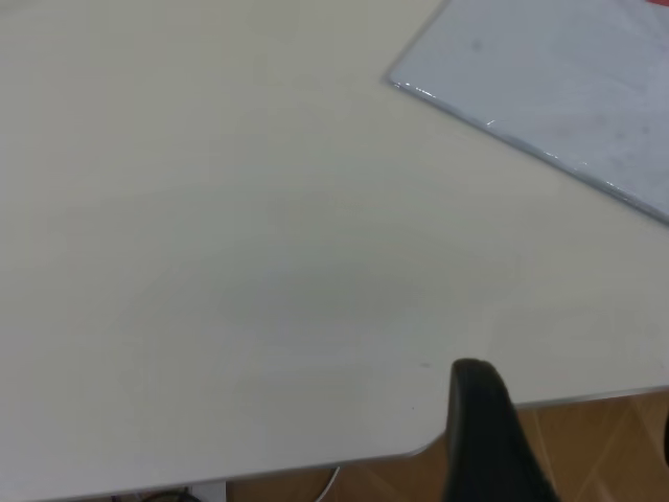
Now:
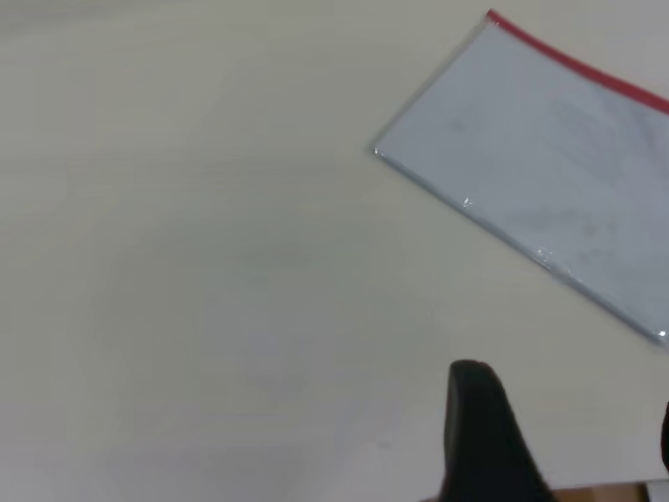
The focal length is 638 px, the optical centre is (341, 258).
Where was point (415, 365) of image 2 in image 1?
[448, 282]
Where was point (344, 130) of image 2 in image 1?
[358, 64]
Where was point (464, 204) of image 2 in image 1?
[488, 124]
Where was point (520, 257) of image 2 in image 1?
[548, 170]
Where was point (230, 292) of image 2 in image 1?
[256, 226]
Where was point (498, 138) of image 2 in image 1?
[516, 56]
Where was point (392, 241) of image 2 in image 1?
[415, 165]
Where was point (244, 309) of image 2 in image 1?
[270, 241]
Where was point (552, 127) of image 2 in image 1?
[571, 40]
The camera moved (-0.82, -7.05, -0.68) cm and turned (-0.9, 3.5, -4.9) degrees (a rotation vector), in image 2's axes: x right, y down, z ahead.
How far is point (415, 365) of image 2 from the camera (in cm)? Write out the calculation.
In image 1: (448, 282)
Lens distortion: small
With the camera's turn undone = (448, 282) rotated by (0.9, -3.5, 4.9) degrees = (406, 279)
Disparity in y = 279 − 365 = -86 px
Pixels from centre = 279 − 258 = 21 px
Depth = (focal length × move down − pixels from centre × move ahead) / disparity = (638 × (-7.05) − 21 × (-0.68)) / (-86) = (-4497.9 − (-14.28)) / (-86) = -4483.62 / (-86) = 52.1 cm
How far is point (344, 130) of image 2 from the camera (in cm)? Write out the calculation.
In image 1: (358, 64)
Lens distortion: small
With the camera's turn undone = (358, 64) rotated by (0.9, -3.5, 4.9) degrees = (336, 54)
Disparity in y = 54 − 130 = -76 px
Pixels from centre = 54 − 258 = -204 px
Depth = (focal length × move down − pixels from centre × move ahead) / disparity = (638 × (-7.05) − (-204) × (-0.68)) / (-76) = (-4497.9 − 138.72) / (-76) = -4636.62 / (-76) = 61.0 cm
